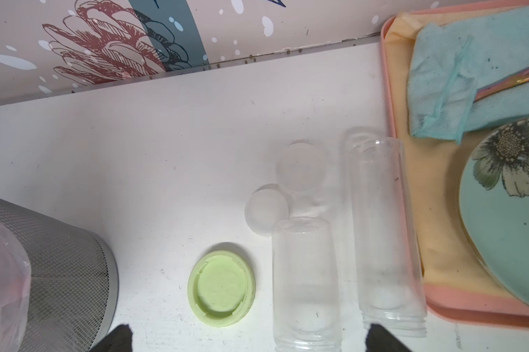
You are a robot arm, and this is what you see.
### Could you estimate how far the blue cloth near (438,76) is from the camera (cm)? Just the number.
29.7

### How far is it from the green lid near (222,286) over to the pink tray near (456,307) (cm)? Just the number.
24.1

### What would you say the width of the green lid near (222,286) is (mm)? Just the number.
81

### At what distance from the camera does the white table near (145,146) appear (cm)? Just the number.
38.3

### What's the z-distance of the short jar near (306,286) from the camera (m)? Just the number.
0.270

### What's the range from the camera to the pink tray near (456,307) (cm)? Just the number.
23.4

